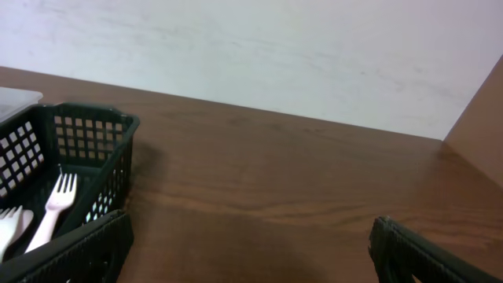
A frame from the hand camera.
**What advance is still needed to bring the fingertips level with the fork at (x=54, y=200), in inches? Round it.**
About 6 in.

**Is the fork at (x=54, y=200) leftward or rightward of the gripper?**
My answer: left.

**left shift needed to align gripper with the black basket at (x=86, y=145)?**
Yes.

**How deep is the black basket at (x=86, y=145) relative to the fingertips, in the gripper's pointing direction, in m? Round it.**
The black basket at (x=86, y=145): 0.22 m.

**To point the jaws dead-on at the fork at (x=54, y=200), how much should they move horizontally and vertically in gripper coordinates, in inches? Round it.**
Shift 9 in left and 4 in down.

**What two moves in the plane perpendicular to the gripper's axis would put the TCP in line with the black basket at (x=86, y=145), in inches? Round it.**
Go 8 in left and 3 in down.

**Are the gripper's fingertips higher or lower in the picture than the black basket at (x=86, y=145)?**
The gripper's fingertips are lower in the picture.

